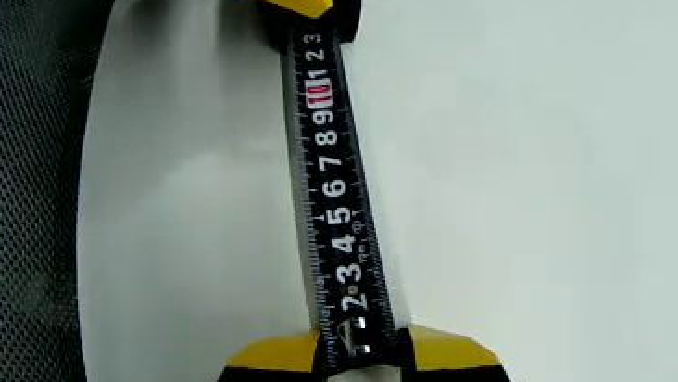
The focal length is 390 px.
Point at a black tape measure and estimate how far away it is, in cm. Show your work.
Position in the image: (339, 241)
Edge pixels: (296, 204), (368, 194)
Span in the image = √((368 − 296)² + (204 − 194)²) = 73 px
Real span ≈ 2.5 cm
Distance from the camera = focal length × real span / span in the image = 390 × 2.5 / 73 = 13.4 cm
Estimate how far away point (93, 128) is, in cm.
16.9
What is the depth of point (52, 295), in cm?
13.7
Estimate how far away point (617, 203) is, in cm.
14.3
